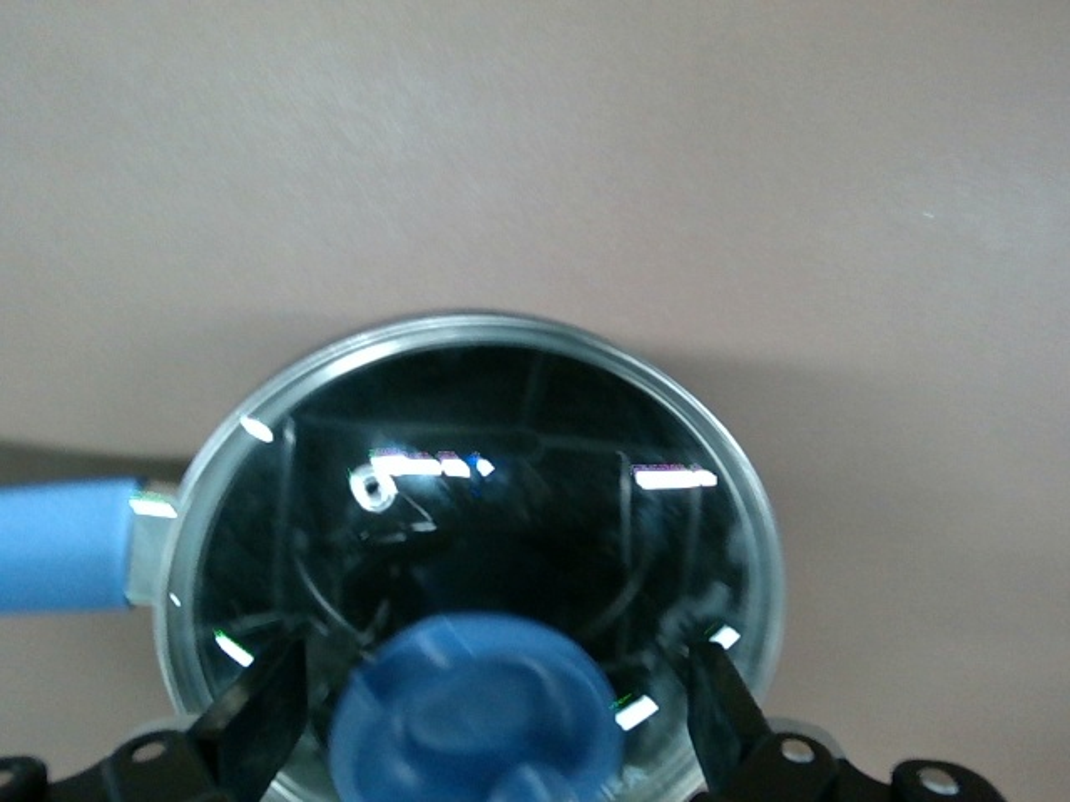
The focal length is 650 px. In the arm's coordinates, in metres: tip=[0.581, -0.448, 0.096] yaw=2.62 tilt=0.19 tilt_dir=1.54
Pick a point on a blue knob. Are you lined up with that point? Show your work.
Blue knob: at (475, 710)
Where the gripper would land: (499, 653)
Offset right in the image ≈ -0.006 m
Offset up in the image ≈ 0.000 m
Image right, in the arm's axes = (cos(yaw), sin(yaw)) = (cos(2.62), sin(2.62)) = (-0.867, 0.498)
Image up, in the arm's axes = (-sin(yaw), cos(yaw)) = (-0.498, -0.867)
Move = offset right * image right + offset up * image up = -0.006 * (-0.867, 0.498) + 0.000 * (-0.498, -0.867) = (0.005, -0.003) m
Target = tip + move = (0.581, -0.448) + (0.005, -0.003) = (0.586, -0.451) m
Distance to move = sqrt(0.005^2 + (-0.003)^2) = 0.006 m
Lined up (within 0.02 m)? 0.006 < 0.02, so yes
